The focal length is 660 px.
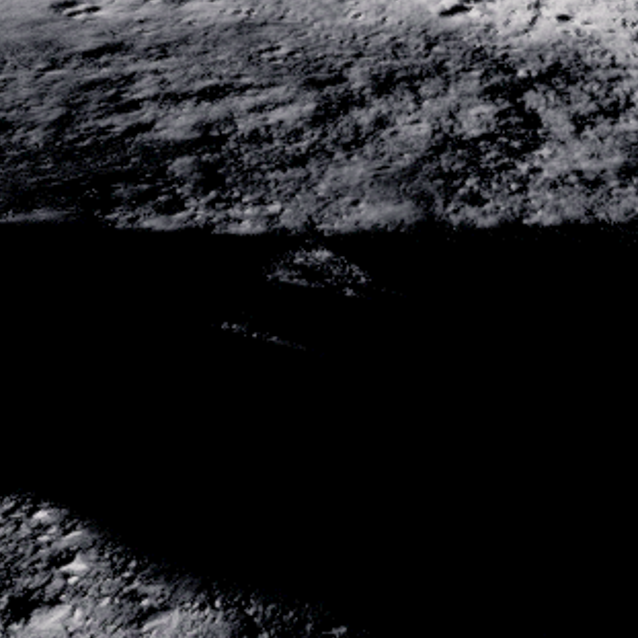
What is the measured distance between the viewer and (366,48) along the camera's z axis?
15.4m

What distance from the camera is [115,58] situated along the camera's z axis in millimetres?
13142

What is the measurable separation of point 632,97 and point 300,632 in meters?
16.0

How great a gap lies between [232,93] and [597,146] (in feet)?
21.6

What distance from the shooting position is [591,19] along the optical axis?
20.5 m

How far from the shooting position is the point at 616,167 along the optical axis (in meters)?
11.3

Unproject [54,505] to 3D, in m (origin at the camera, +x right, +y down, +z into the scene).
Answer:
(-0.79, 0.57, 1.90)

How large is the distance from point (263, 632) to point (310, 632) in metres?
0.12

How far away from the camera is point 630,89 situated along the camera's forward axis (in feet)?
50.6

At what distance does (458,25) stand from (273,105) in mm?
8146

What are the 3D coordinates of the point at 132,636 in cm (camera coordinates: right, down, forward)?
(-44, 76, 146)

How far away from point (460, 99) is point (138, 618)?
1328 cm

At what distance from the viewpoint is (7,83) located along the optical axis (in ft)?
38.2

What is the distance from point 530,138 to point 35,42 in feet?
31.0

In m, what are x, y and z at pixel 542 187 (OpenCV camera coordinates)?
(3.33, -1.86, 10.07)

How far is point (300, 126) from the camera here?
11426 mm

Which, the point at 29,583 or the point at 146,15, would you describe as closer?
the point at 29,583

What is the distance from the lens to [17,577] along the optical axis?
159 centimetres

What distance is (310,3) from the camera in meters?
17.5
